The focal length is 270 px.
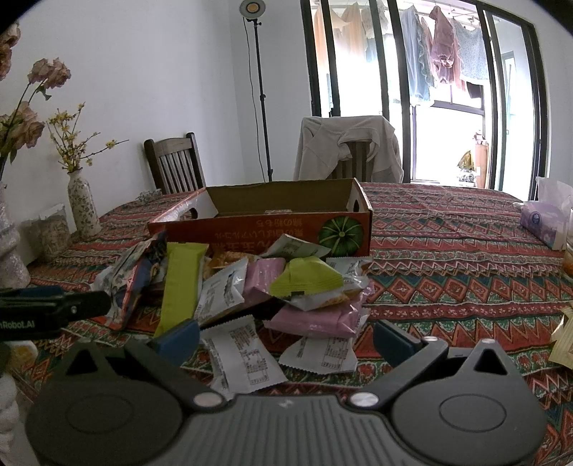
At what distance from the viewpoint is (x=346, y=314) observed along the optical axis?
0.202 meters

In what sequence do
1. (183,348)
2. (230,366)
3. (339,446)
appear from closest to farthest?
1. (339,446)
2. (183,348)
3. (230,366)

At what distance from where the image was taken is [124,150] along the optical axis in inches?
32.70

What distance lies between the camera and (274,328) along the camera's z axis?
21.7cm

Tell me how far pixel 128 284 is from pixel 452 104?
4.121 metres

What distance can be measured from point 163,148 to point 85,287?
87.4 cm

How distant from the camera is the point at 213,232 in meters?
0.357

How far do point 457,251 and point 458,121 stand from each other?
3799 mm

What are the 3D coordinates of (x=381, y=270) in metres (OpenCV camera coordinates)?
(0.123, 0.015, 0.332)

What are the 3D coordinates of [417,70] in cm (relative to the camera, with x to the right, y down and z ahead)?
(124.6, -180.4, 185.1)

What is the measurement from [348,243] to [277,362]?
0.188 m

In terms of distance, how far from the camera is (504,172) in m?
1.756

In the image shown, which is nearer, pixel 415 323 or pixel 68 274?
pixel 415 323

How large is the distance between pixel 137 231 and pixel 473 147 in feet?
13.771

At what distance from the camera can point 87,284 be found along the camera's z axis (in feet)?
1.173

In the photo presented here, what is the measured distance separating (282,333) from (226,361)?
0.066 m

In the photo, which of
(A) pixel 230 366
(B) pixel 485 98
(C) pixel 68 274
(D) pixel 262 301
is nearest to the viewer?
(A) pixel 230 366

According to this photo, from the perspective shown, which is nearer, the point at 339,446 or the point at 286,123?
the point at 339,446

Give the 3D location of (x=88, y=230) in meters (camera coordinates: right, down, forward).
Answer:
(-0.545, -0.077, 0.578)

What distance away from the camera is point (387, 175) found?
3.916ft

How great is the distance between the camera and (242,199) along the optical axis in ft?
1.861

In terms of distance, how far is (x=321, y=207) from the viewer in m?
0.551

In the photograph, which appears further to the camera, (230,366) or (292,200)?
(292,200)
